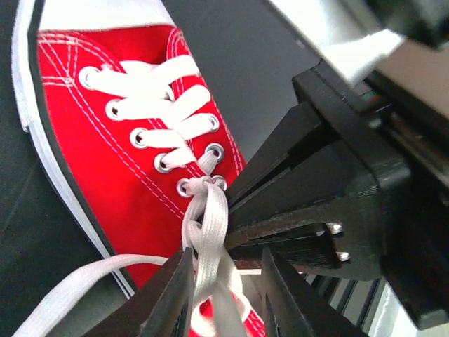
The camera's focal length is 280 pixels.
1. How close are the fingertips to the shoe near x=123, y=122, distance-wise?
7.8 cm.
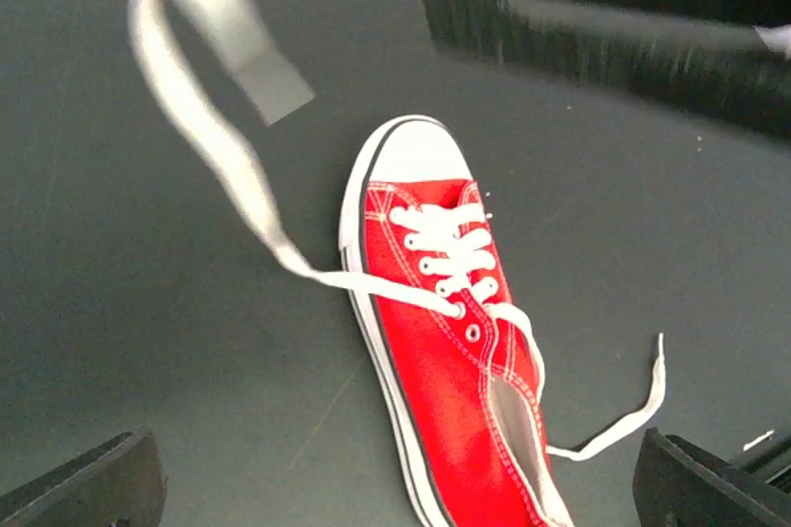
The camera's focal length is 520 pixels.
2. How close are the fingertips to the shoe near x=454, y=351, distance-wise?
18.6 cm.
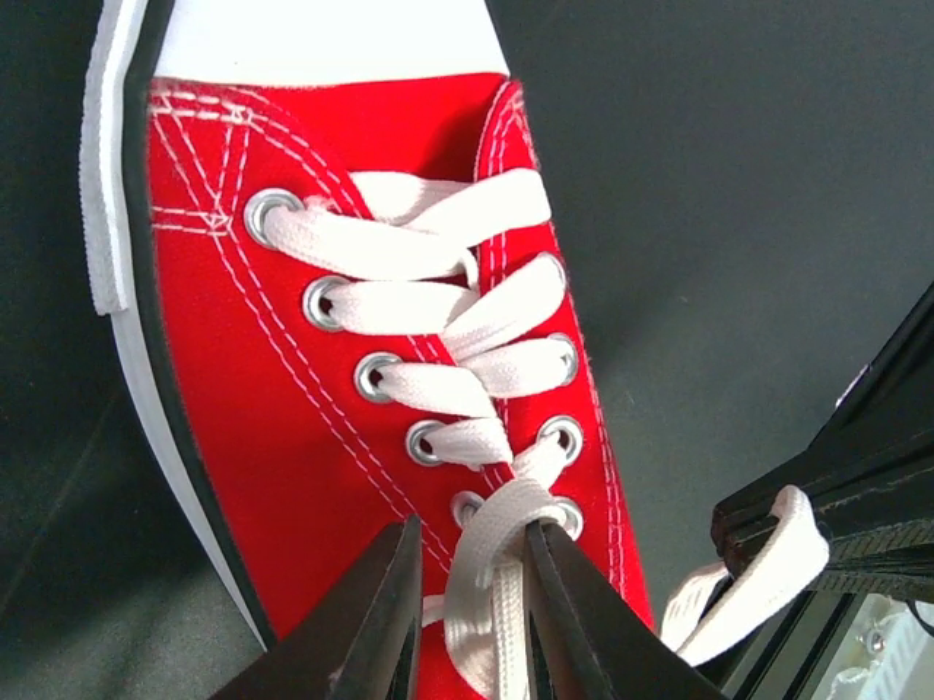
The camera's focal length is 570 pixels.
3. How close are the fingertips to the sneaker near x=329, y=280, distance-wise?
5.2 cm.
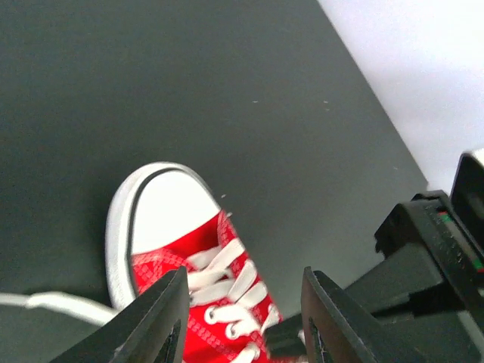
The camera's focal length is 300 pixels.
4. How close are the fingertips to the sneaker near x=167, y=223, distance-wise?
9.4 cm.
